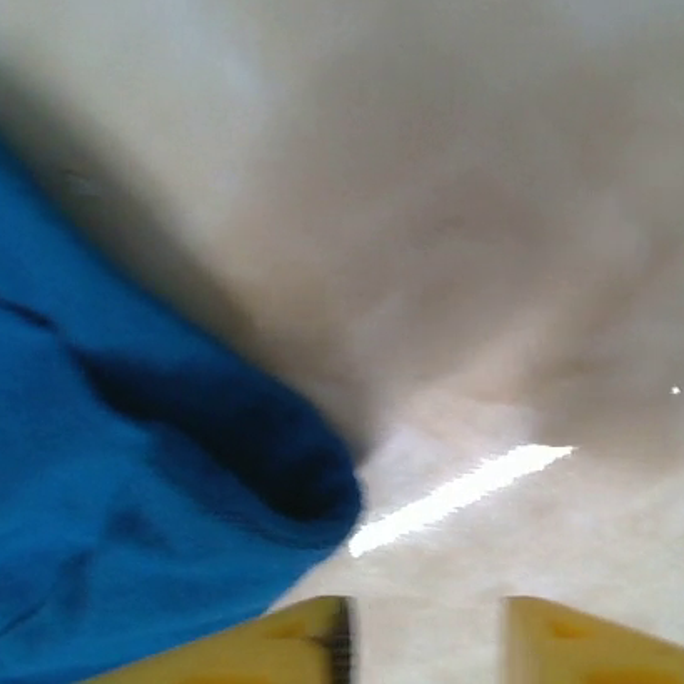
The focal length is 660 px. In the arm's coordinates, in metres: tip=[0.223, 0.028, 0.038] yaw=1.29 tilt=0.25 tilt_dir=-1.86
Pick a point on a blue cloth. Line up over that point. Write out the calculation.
Blue cloth: at (112, 491)
Spot straight below the gripper: (465, 506)
Error right in the picture ≈ -0.062 m
Error up in the picture ≈ 0.003 m
Picture right, in the arm's axes = (cos(yaw), sin(yaw)) = (cos(1.29), sin(1.29)) = (0.277, 0.961)
Picture up, in the arm's axes = (-sin(yaw), cos(yaw)) = (-0.961, 0.277)
Move = error right · picture right + error up · picture up = -0.062 · (0.277, 0.961) + 0.003 · (-0.961, 0.277) = (-0.020, -0.059) m
Goal = tip + move = (0.223, 0.028) + (-0.020, -0.059) = (0.203, -0.031) m
Distance to move = √((-0.020)² + (-0.059)²) = 0.062 m
Lined up to begin with (within 0.02 m)? 0.062 ≥ 0.02, so no
